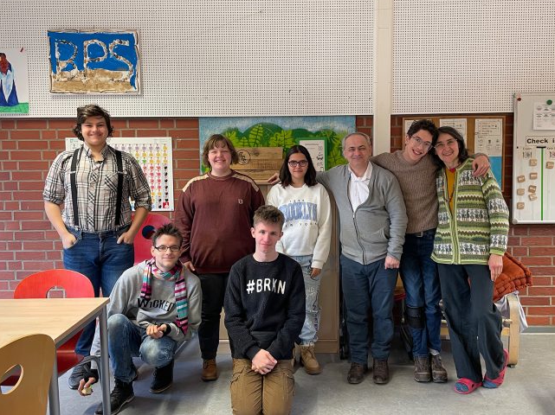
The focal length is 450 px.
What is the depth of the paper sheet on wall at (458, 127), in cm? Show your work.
Opposite edges: (439, 126), (467, 126)
Actual size ≈ 21.7 cm
Size in pixels = 467 - 439 = 28 px
Depth = focal length · actual size / size in pixels = 450 · 21.7 / 28 = 348.8 cm
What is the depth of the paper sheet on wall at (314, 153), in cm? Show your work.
Opposite edges: (316, 139), (316, 171)
Actual size ≈ 25.2 cm
Size in pixels = 171 - 139 = 32 px
Depth = focal length · actual size / size in pixels = 450 · 25.2 / 32 = 354.4 cm
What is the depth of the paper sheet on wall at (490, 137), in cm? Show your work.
Opposite edges: (489, 118), (489, 156)
Actual size ≈ 30.6 cm
Size in pixels = 156 - 118 = 38 px
Depth = focal length · actual size / size in pixels = 450 · 30.6 / 38 = 362.4 cm
